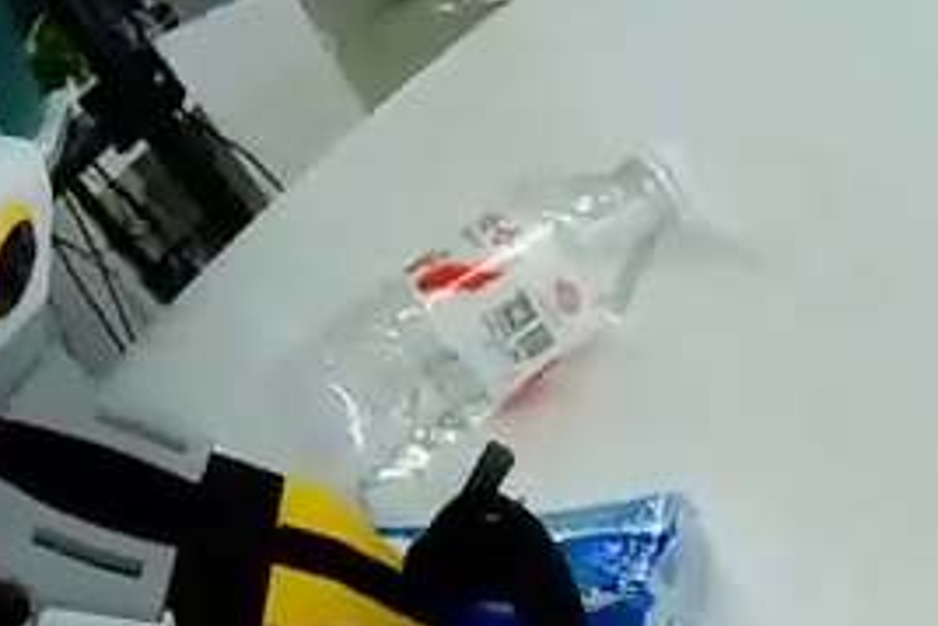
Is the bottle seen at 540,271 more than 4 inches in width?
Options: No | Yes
No
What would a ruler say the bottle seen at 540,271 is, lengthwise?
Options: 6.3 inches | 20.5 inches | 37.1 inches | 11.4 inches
6.3 inches
